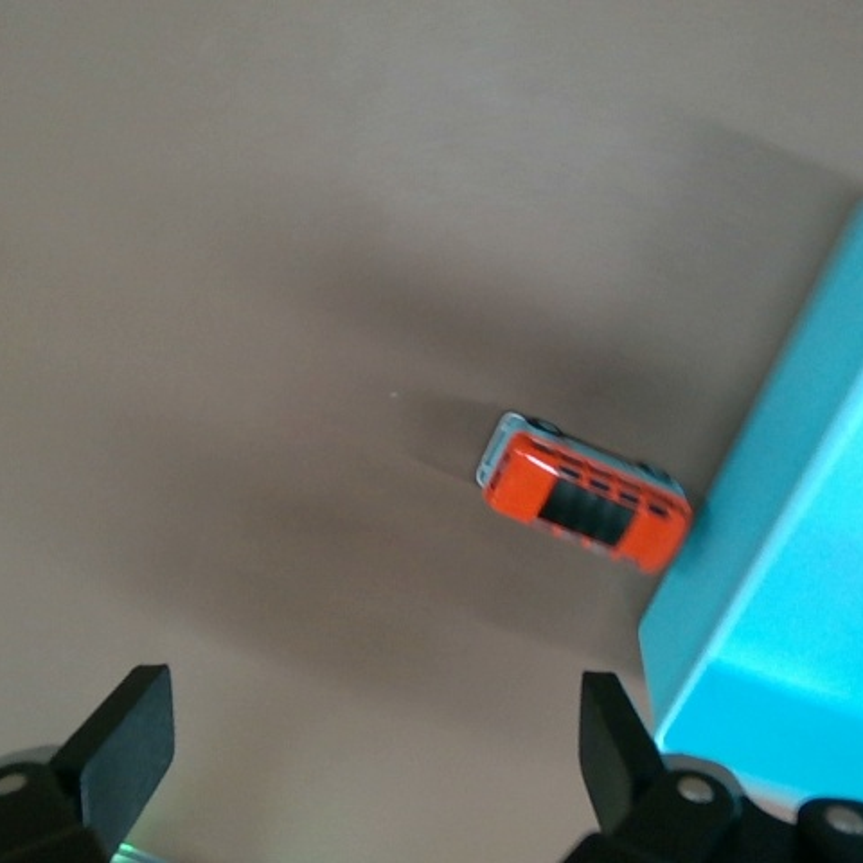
(1) For my lab report, what is the width of the bus at (587, 507), in inches?
Solution: 2.0
(2) How far back from the lens is the box at (856, 540), in inches?
Solution: 16.9
(3) What's the distance to the bus at (587, 507) from the camera position, in inches?
Solution: 15.0
(4) Tell me the actual length of the bus at (587, 507). Answer in inches.
Solution: 4.8
